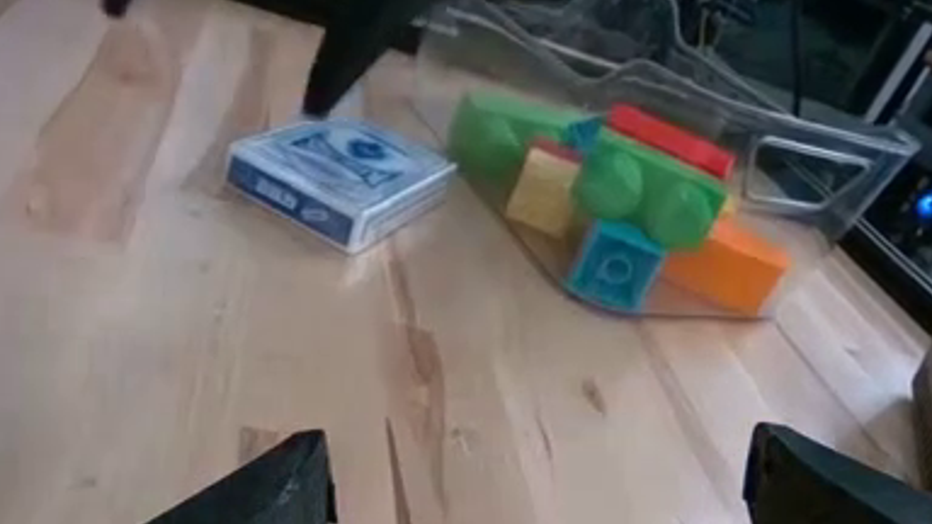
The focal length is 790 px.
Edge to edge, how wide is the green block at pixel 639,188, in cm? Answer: 3.2 cm
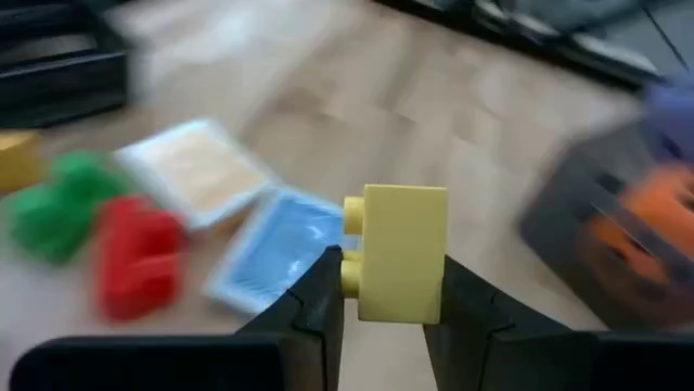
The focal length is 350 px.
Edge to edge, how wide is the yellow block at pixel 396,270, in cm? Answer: 2.0 cm
